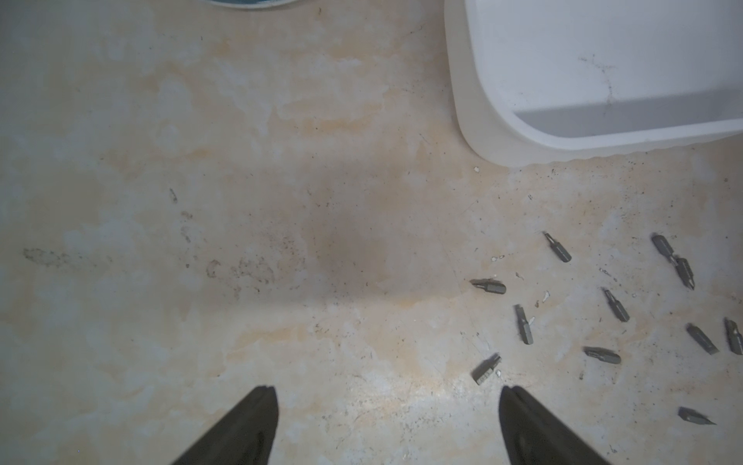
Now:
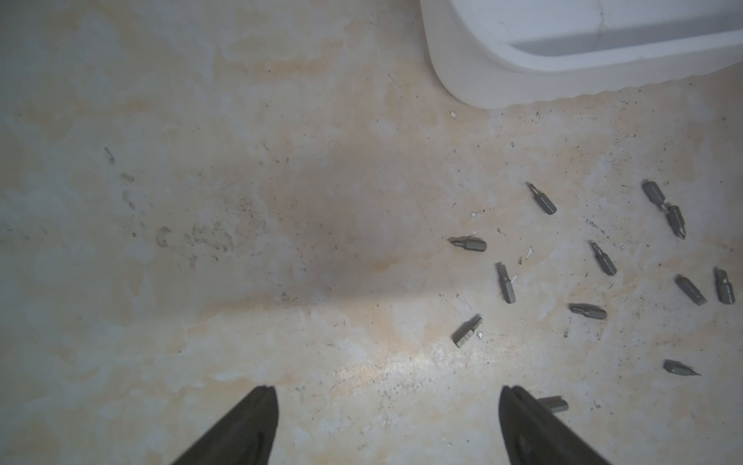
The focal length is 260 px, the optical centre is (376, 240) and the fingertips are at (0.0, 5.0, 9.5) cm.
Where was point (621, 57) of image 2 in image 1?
[629, 140]
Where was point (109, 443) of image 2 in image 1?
[145, 460]
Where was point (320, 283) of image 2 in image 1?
[351, 316]
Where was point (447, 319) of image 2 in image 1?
[467, 356]
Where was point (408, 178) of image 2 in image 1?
[434, 224]
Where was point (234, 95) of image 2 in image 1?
[285, 147]
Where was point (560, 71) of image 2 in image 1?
[576, 150]
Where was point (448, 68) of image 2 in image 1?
[473, 130]
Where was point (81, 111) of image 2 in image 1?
[153, 157]
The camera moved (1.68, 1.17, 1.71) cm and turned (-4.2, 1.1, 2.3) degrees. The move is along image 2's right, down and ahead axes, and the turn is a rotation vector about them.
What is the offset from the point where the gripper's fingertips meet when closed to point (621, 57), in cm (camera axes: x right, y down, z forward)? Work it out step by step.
Match in image 1: (629, 140)
Lens distortion: small
With the camera's turn undone = (629, 140) rotated by (4.2, -1.1, -2.3) degrees = (623, 109)
Shift in y = 109 - 57 = 52 px
Pixels from centre = 109 - 240 = -131 px
Depth = (focal length * move down - pixels from centre * move ahead) / shift = (260 * 1.17 - (-131) * 1.71) / 52 = (304.2 - (-224.01)) / 52 = 528.21 / 52 = 10.2 cm
Right of the camera: about 9.6 cm
Down from the camera: about -6.8 cm
Offset = (right, down, depth) - fingertips = (9.6, -6.8, 10.2) - (0.0, 5.0, 9.5) = (9.6, -11.8, 0.7) cm
Is that point where the fingertips would close? no
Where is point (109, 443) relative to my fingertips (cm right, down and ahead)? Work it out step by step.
Match in image 1: (145, 460)
Lens distortion: small
With the camera's turn undone = (145, 460) rotated by (4.2, -1.1, -2.3) degrees = (158, 441)
Shift in x = 158 - 109 = 49 px
Pixels from centre = 158 - 376 = -218 px
Depth = (focal length * move right - pixels from centre * move ahead) / shift = (260 * 1.68 - (-218) * 1.71) / 49 = (436.8 - (-372.78)) / 49 = 809.58 / 49 = 16.5 cm
Right of the camera: about -17.1 cm
Down from the camera: about 12.0 cm
Offset = (right, down, depth) - fingertips = (-17.1, 12.0, 16.5) - (0.0, 5.0, 9.5) = (-17.1, 7.0, 7.0) cm
Is that point where the fingertips would close? no
